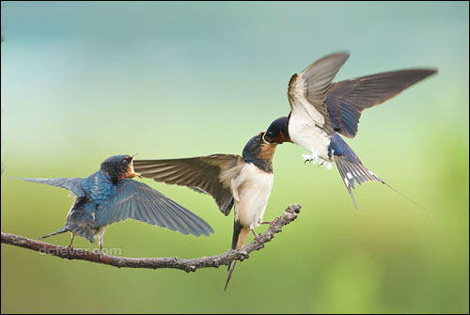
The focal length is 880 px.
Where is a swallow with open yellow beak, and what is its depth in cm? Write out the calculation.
Location: (119, 202)
Endpoints: (23, 178), (211, 228)
Apparent size = sqrt((211 - 23)**2 + (228 - 178)**2) = 195 px
Actual size ~ 16.5 cm
Distance = focal length * actual size / apparent size = 880 * 16.5 / 195 = 74.5 cm
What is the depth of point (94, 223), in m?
0.722
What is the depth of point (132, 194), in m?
0.763
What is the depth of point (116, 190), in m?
0.765
